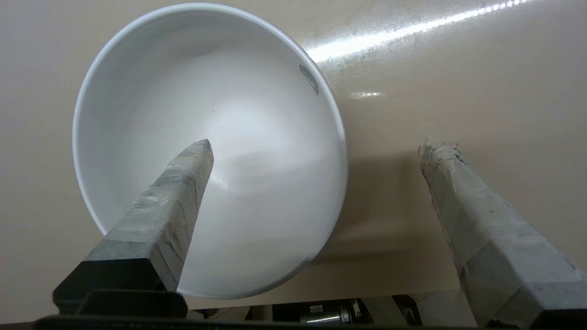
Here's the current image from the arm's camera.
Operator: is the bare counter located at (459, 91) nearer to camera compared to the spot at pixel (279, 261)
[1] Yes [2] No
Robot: [2]
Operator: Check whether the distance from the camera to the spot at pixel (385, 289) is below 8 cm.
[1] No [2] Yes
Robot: [1]
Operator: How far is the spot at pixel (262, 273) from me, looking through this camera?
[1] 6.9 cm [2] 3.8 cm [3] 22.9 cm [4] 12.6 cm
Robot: [4]
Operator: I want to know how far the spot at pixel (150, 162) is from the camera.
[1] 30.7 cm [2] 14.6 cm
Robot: [2]
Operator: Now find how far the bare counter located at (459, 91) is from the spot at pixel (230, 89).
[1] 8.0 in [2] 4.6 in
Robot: [2]
